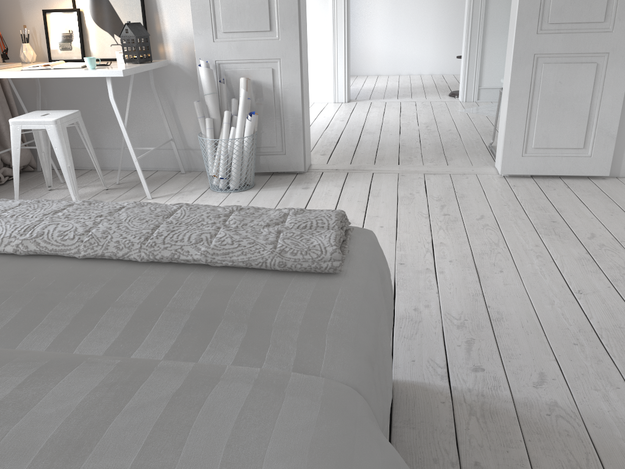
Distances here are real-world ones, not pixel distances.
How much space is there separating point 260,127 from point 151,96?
823 millimetres

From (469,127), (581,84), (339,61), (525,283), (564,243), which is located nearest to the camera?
(525,283)

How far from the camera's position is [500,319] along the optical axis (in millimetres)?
1963

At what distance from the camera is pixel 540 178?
11.6 feet

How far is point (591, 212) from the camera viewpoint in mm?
2932

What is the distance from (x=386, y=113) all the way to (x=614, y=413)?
15.4 feet

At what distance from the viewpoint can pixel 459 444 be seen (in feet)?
4.62

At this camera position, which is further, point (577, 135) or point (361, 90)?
point (361, 90)

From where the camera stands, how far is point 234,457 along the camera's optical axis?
0.66m

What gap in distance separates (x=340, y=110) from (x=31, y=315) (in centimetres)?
534

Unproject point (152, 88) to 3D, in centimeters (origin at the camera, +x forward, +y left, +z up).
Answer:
(367, 109, 97)

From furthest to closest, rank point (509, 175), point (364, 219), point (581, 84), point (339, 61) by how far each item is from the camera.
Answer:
point (339, 61) > point (509, 175) > point (581, 84) > point (364, 219)

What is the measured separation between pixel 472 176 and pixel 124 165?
2.49 m

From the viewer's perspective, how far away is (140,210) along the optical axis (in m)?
1.36

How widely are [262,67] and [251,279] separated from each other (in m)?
2.65

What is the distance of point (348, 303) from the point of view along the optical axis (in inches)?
41.5

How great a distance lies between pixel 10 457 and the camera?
62 cm

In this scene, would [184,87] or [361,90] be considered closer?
[184,87]

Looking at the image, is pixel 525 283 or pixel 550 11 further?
pixel 550 11

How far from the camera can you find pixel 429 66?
8.88 metres

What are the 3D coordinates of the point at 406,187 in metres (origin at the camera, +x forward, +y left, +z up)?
(3.42, -0.59, 0.28)

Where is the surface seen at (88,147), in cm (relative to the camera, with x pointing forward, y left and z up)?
(345, 143, 54)

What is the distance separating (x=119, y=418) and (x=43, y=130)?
2990 mm
